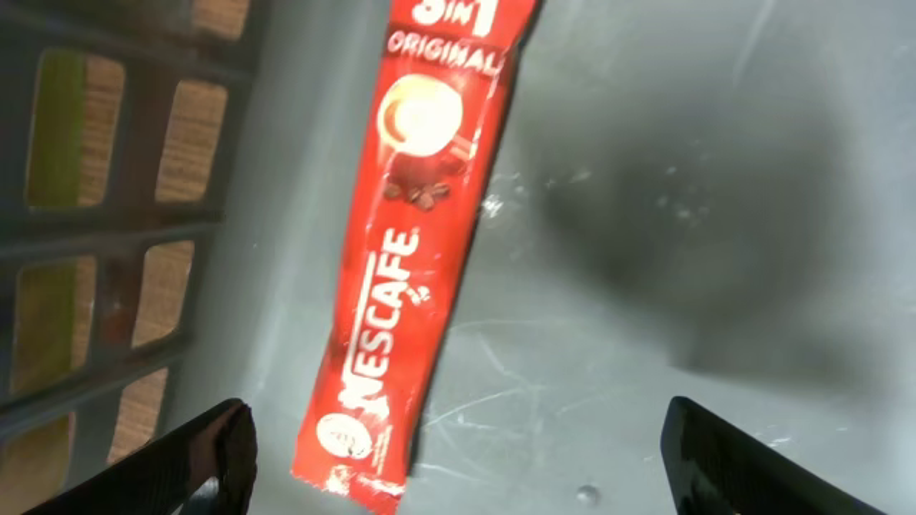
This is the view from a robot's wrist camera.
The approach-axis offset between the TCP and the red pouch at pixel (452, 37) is 3.7 cm.
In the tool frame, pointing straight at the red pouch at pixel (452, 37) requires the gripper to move up.
